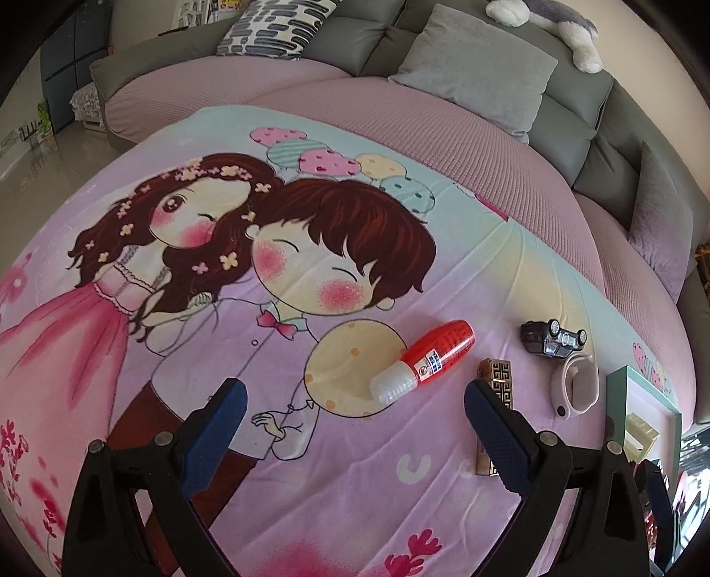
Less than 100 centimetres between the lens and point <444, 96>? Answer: Yes.
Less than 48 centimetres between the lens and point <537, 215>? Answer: Yes.
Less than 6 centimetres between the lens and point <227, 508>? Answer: No.
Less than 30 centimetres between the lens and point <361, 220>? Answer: Yes.
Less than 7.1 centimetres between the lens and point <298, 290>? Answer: No.
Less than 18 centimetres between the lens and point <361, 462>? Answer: Yes.
